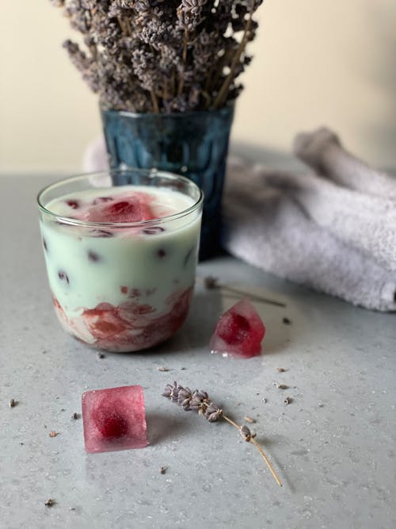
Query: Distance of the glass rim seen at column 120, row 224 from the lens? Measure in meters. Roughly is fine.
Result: Looking through the camera, the glass rim seen at column 120, row 224 is about 0.47 m away.
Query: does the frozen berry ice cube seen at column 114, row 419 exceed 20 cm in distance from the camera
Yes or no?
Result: Yes.
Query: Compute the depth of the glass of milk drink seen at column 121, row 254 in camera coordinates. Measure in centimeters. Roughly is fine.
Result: The glass of milk drink seen at column 121, row 254 appears at a camera distance of 48 cm.
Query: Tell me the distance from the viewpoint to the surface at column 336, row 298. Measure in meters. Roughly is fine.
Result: The depth of the surface at column 336, row 298 is 0.58 m.
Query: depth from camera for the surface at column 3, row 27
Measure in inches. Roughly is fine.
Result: In this image, the depth of the surface at column 3, row 27 is roughly 28 in.
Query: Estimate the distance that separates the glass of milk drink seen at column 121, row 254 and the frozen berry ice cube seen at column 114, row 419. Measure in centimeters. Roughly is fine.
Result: Measured point to point, the glass of milk drink seen at column 121, row 254 and the frozen berry ice cube seen at column 114, row 419 are 8 cm apart.
